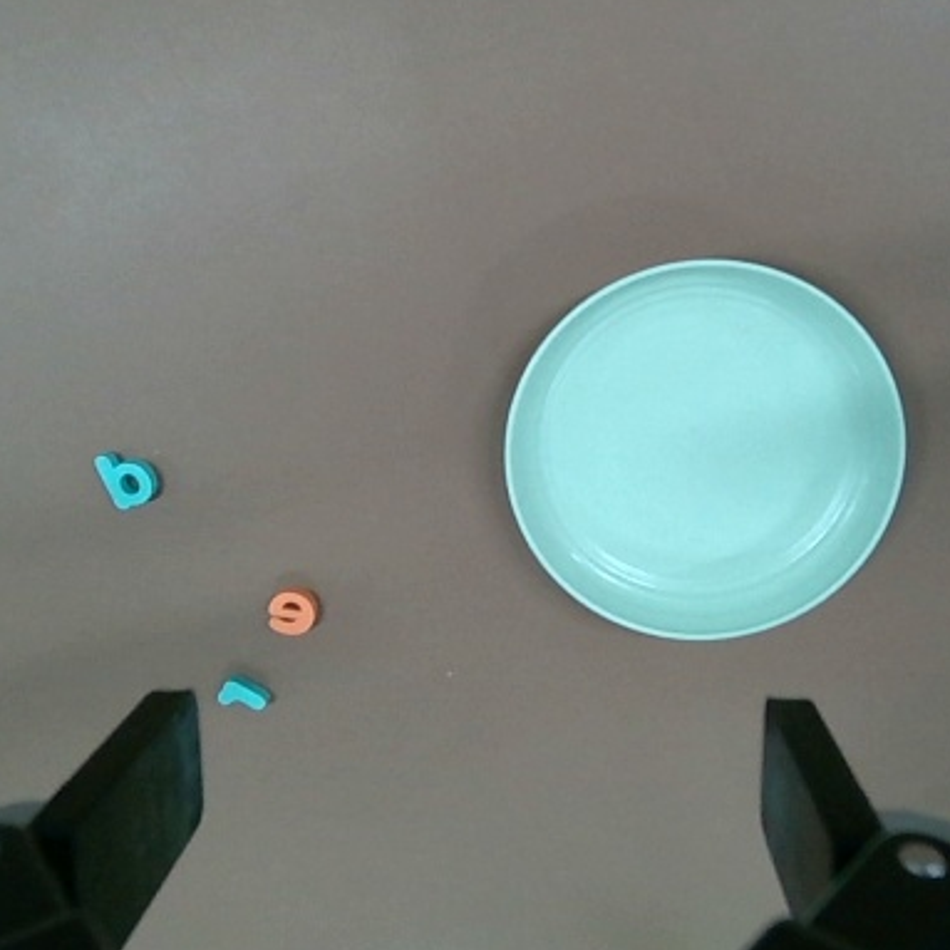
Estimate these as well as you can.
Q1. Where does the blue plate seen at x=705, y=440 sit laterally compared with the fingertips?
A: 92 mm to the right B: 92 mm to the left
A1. A

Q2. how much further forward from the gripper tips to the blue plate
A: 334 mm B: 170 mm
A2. A

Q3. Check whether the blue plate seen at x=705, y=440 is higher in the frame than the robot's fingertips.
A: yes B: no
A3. A

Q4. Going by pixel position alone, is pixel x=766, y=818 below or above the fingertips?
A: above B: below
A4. B

